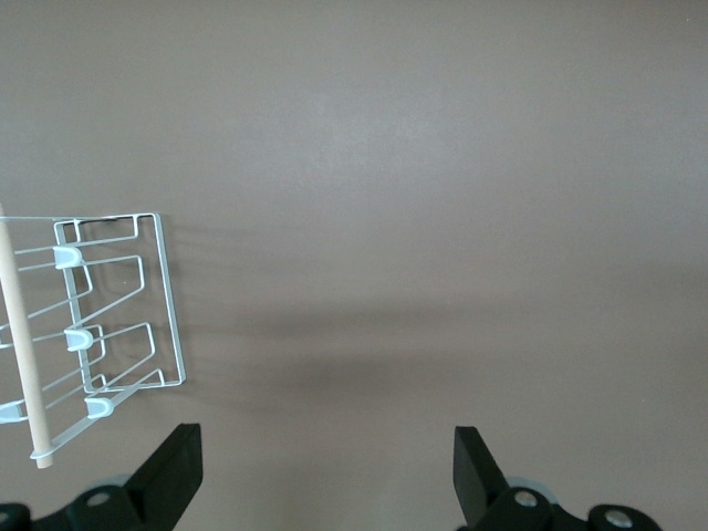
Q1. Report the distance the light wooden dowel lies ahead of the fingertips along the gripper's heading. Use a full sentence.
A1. The along-axis distance from the fingertips to the light wooden dowel works out to 8.7in.

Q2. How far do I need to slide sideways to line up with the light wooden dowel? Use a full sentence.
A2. Relative to the jaws, the side-to-side position of the light wooden dowel is 11.5in to the left.

